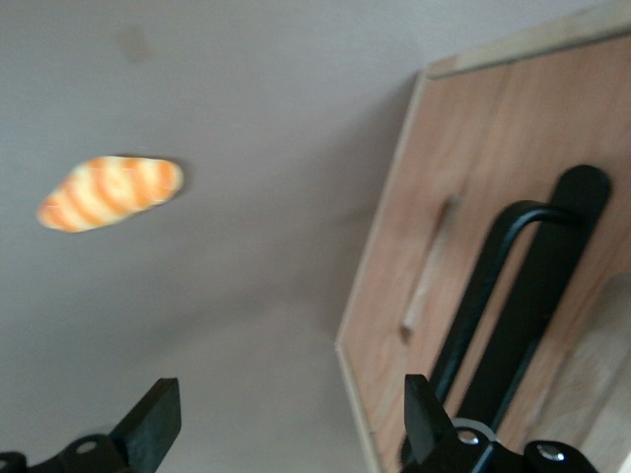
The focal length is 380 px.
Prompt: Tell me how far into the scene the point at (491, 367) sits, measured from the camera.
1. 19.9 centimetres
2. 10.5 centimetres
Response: 1. 19.9 centimetres

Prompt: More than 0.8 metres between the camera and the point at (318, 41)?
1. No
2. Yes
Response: 1. No

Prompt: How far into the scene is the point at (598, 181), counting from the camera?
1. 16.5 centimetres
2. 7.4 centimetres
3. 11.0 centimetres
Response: 1. 16.5 centimetres

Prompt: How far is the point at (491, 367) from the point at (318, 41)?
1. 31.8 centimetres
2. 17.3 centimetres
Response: 1. 31.8 centimetres

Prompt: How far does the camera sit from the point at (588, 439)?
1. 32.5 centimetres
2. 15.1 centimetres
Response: 2. 15.1 centimetres

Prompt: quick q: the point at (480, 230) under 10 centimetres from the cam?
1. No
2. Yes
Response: 1. No

